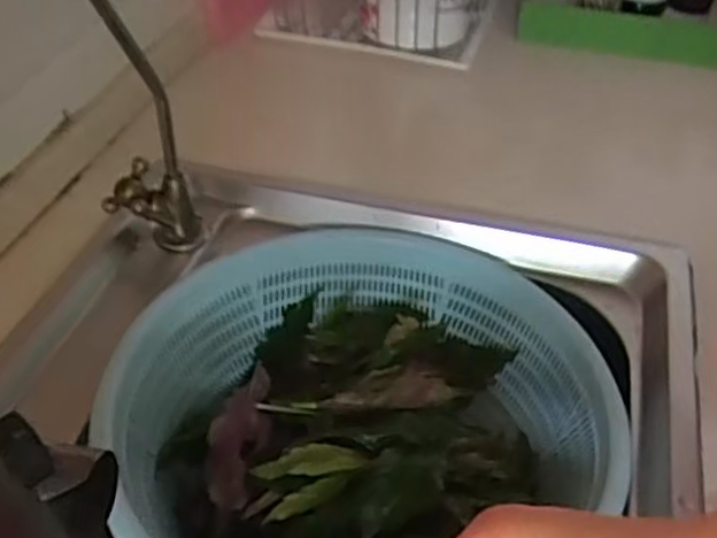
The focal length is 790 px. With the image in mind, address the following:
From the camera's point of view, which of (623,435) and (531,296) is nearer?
(623,435)

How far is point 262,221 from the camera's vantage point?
644 millimetres

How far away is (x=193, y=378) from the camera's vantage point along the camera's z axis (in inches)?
22.12

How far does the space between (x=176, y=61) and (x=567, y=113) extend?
0.479 m

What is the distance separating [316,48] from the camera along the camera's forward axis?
0.857 metres

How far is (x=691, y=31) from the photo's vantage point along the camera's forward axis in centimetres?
85.1

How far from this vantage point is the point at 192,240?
2.041 feet

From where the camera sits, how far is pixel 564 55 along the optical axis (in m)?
0.916

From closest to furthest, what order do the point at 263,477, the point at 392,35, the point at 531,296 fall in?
1. the point at 263,477
2. the point at 531,296
3. the point at 392,35

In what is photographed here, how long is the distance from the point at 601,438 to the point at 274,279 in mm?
266

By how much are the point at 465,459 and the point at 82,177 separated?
1.282 feet

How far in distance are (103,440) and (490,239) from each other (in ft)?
1.022

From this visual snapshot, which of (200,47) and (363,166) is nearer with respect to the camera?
(200,47)

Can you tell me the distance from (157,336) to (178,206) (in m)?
0.110

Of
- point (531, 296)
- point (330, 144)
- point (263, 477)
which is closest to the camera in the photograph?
point (263, 477)

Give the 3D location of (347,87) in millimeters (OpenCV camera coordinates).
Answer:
(-12, -203, 904)

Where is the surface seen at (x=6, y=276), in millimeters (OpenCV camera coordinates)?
(-251, 6, 568)

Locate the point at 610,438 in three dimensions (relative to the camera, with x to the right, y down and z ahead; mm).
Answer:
(162, 109, 497)

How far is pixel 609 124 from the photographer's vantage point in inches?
41.01

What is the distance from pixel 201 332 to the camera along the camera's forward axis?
0.568m

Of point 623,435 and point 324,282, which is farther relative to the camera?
point 324,282

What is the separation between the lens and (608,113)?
3.366 feet

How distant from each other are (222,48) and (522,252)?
0.472 meters
